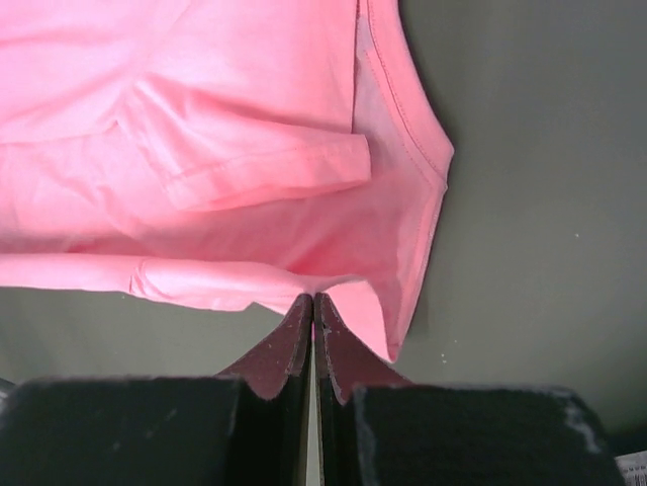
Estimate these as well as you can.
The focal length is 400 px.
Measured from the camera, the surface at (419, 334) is 27cm away.
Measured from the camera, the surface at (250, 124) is 24cm away.
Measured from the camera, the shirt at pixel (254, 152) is 25cm away.
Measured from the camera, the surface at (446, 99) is 20cm away.
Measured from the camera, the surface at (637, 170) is 18cm away.
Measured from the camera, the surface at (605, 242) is 20cm away.
